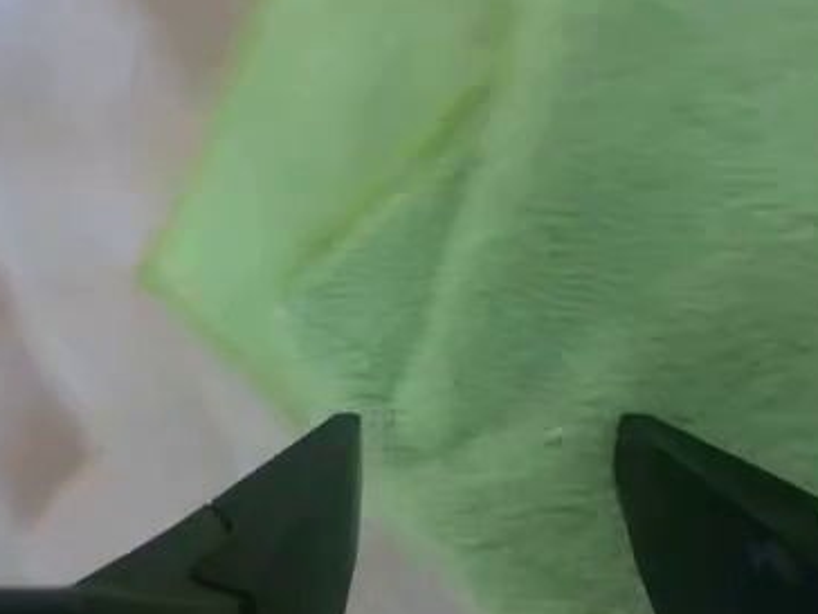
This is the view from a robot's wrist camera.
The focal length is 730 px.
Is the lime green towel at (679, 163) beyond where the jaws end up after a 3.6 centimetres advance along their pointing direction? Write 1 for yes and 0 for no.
0
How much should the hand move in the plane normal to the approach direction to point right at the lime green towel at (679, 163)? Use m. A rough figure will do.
Move the gripper 0.03 metres right and 0.04 metres up.
